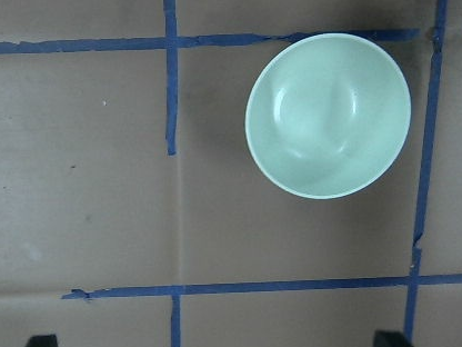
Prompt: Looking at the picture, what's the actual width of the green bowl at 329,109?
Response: Around 13.2 cm.

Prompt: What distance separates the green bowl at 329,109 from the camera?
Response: Around 46.1 cm.

